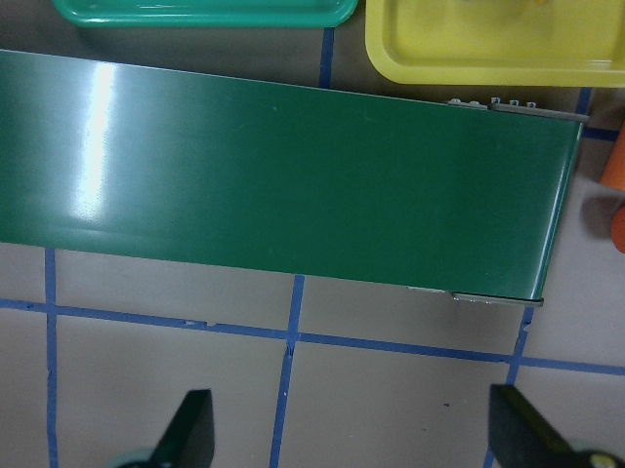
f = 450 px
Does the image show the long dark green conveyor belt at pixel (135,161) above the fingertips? yes
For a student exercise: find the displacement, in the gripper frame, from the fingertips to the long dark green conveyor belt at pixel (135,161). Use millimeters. left: 153, up: 93, forward: 208
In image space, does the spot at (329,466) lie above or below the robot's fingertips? below
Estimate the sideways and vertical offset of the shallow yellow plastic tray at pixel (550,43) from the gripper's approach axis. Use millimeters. right: 195, up: 198
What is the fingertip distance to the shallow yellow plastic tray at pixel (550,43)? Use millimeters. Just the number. 382
